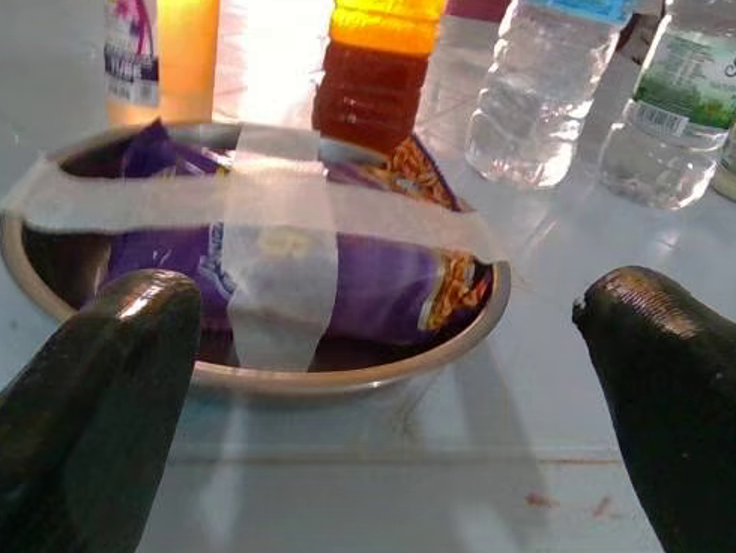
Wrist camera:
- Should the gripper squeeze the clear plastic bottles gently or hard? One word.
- Gently
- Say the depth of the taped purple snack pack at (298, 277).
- 0.170 m.
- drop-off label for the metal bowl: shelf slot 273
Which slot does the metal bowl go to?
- shelf slot 273
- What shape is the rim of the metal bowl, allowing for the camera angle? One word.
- Round
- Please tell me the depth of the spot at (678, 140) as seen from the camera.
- 0.354 m.
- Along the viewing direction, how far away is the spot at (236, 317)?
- 0.167 m.
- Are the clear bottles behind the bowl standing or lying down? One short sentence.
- They are standing upright.
